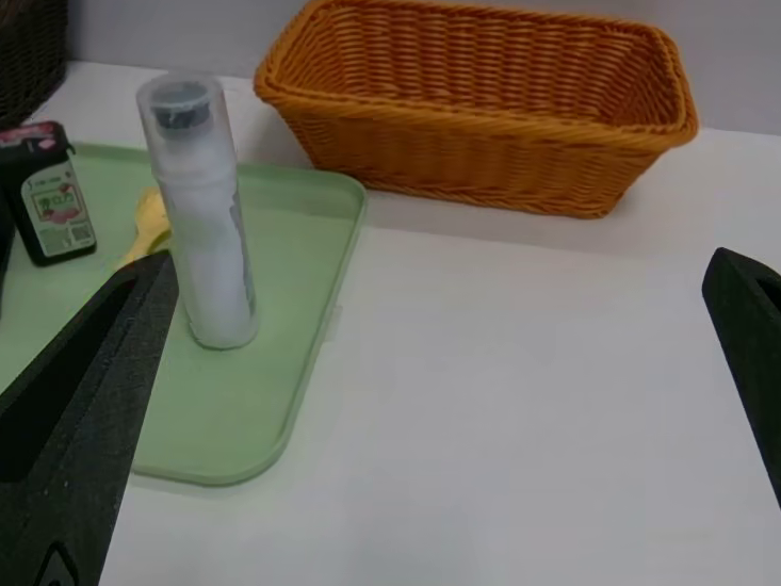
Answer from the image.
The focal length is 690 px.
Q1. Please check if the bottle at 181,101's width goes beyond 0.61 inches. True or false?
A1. true

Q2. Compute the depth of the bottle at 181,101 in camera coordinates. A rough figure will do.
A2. Roughly 12 inches.

